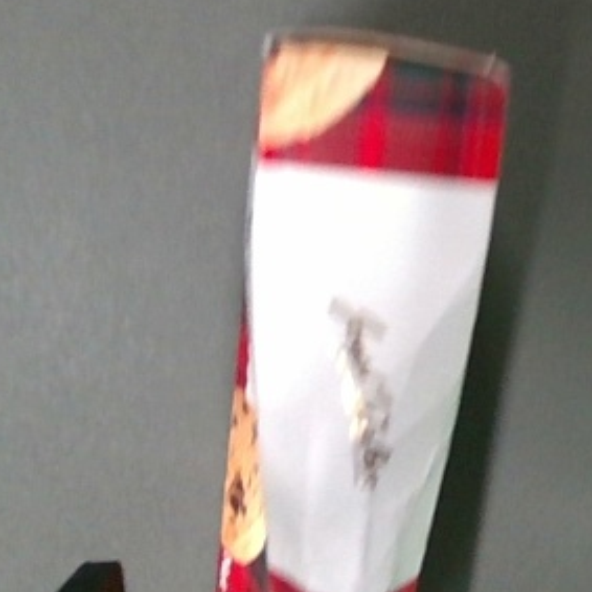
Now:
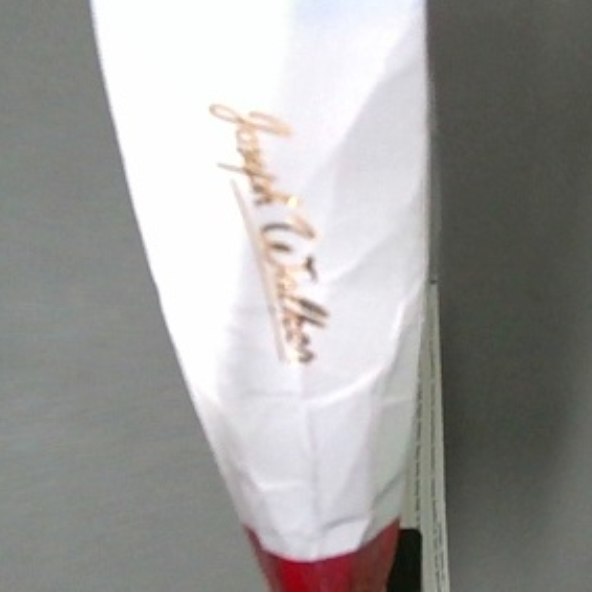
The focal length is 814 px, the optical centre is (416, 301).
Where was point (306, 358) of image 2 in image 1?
moved
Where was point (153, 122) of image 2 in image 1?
moved
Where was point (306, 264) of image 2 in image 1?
moved
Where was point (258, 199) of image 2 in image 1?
moved
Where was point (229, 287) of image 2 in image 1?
moved
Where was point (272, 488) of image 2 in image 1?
moved
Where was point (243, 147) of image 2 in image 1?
moved
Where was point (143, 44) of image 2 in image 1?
moved
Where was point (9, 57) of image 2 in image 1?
out of view
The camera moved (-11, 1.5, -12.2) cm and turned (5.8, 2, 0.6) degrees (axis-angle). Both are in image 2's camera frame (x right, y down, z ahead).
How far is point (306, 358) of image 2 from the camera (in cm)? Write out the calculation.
Match in image 1: it moved, so can't triangulate
Estimated depth ≈ 8.1 cm
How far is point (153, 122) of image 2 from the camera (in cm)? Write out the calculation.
Match in image 1: it moved, so can't triangulate
Estimated depth ≈ 7.5 cm
